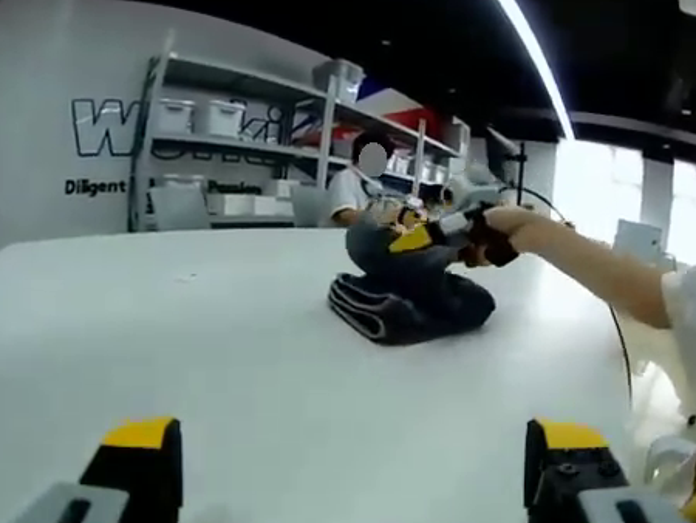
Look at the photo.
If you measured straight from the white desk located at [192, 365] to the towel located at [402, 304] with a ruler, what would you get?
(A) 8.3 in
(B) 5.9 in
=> A
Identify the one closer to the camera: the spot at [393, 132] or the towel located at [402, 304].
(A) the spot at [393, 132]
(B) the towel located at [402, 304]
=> B
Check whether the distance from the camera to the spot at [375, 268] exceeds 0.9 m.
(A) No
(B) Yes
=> A
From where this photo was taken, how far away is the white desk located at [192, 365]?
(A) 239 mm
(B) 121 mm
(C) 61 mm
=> A
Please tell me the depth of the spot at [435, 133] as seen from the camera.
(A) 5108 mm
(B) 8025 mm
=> A
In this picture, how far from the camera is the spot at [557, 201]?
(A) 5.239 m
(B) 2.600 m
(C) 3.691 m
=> A
